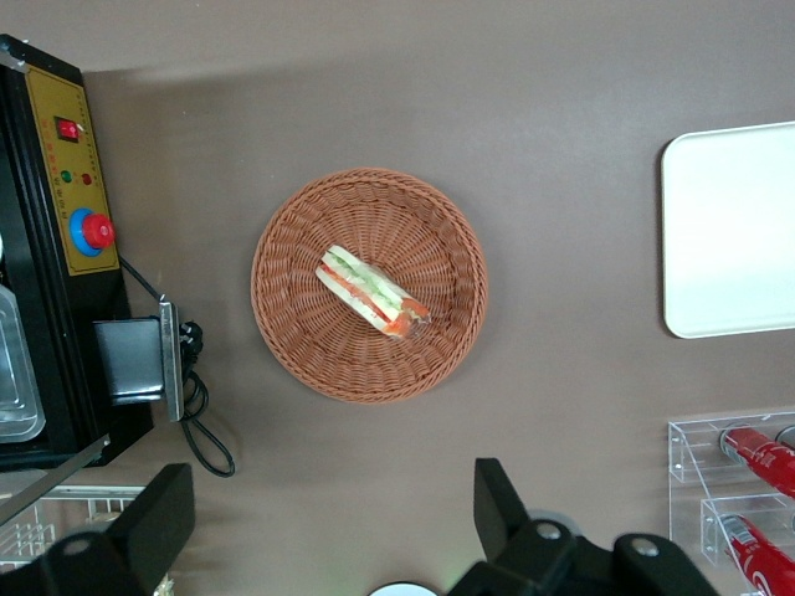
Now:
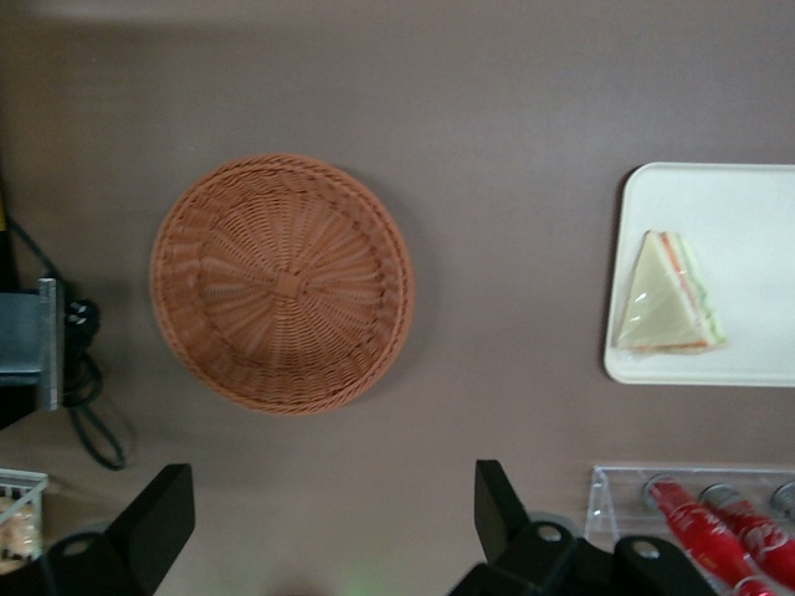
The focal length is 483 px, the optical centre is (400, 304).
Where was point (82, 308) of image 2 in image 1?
[189, 329]
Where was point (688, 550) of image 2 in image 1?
[773, 488]
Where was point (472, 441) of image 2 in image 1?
[551, 411]
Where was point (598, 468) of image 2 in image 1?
[673, 424]
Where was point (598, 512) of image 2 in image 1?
[679, 466]
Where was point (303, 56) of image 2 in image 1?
[363, 84]
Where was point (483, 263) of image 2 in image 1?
[542, 245]
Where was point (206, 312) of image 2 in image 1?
[298, 319]
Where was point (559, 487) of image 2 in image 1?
[638, 446]
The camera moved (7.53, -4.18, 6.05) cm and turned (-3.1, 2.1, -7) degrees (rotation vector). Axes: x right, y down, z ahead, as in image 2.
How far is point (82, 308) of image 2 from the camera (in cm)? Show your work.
In image 1: (189, 329)
Lens distortion: small
With the camera's turn undone = (189, 329) rotated by (3.1, -2.1, 7) degrees = (168, 276)
Shift in x = 168 - 82 = 86 px
Pixels from centre = 168 - 400 = -232 px
Depth = (focal length * move right - pixels from centre * move ahead) / shift = (483 * 7.53 - (-232) * 6.05) / 86 = (3636.99 - (-1403.6)) / 86 = 5040.59 / 86 = 58.6 cm
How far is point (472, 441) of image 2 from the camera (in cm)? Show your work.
In image 1: (551, 411)
Lens distortion: small
With the camera's turn undone = (551, 411) rotated by (3.1, -2.1, 7) degrees = (518, 399)
Shift in x = 518 - 472 = 46 px
Pixels from centre = 518 - 400 = 118 px
Depth = (focal length * move right - pixels from centre * move ahead) / shift = (483 * 7.53 - 118 * 6.05) / 46 = (3636.99 - 713.9) / 46 = 2923.09 / 46 = 63.5 cm
